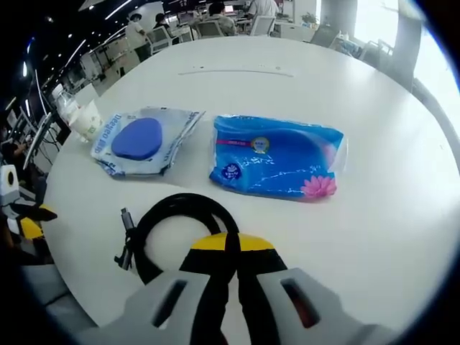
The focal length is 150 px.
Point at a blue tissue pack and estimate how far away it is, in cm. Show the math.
Location: (277, 156)
Edges: (273, 197), (282, 120)
Apparent size = sqrt((282 - 273)^2 + (197 - 120)^2) = 78 px
Actual size ≈ 7.6 cm
Distance = focal length * actual size / apparent size = 150 * 7.6 / 78 = 14.6 cm
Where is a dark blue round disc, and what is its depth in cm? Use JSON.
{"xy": [138, 140], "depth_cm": 18.8}
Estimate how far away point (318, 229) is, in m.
0.121
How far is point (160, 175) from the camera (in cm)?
17.0
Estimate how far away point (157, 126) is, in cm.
19.5
